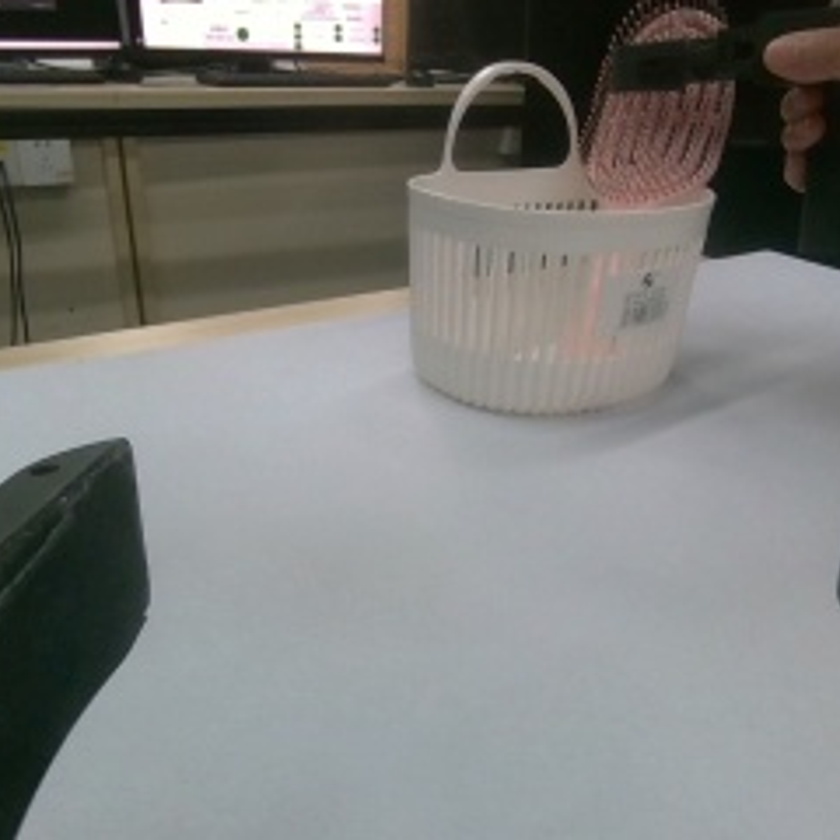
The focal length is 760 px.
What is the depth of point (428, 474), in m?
0.319
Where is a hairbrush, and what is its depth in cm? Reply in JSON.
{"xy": [656, 68], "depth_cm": 35.3}
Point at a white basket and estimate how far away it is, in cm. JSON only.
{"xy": [554, 278], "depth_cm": 33.4}
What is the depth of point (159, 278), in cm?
150.9
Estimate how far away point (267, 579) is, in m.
0.255
